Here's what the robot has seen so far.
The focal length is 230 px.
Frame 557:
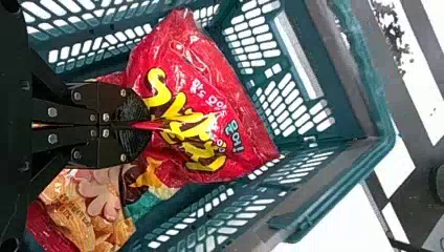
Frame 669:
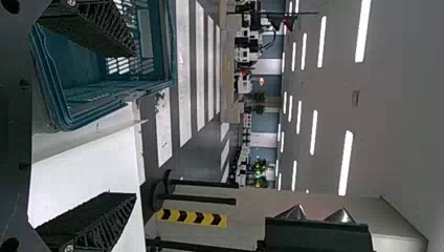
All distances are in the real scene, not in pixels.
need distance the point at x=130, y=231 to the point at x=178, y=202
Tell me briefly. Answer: 2.13 m
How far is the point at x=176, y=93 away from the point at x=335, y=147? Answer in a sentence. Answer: It's about 3.42 m.
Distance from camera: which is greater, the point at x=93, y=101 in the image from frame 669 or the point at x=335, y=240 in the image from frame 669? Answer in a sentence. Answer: It's the point at x=335, y=240 in the image from frame 669.
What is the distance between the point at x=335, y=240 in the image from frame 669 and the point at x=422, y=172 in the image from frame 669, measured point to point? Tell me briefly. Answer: 1.39 m or so.
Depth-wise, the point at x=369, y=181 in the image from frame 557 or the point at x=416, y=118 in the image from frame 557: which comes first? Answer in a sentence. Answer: It looks like the point at x=369, y=181 in the image from frame 557 is nearer.
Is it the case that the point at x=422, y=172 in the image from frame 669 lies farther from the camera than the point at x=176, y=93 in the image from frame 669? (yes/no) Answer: no
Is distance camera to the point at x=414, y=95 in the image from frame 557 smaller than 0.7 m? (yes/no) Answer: no
